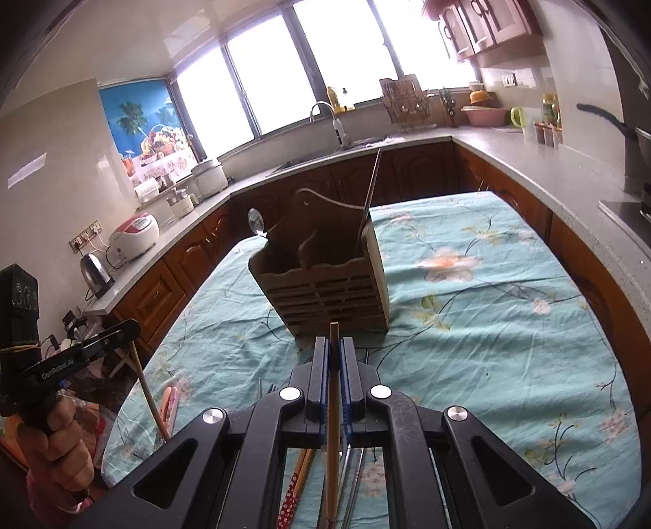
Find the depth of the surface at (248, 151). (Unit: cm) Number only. 179.4
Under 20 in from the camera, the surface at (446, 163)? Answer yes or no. No
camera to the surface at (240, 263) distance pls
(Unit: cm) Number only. 58.9
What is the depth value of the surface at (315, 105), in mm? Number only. 1450
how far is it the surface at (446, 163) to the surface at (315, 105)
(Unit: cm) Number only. 101.4
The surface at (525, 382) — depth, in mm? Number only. 174
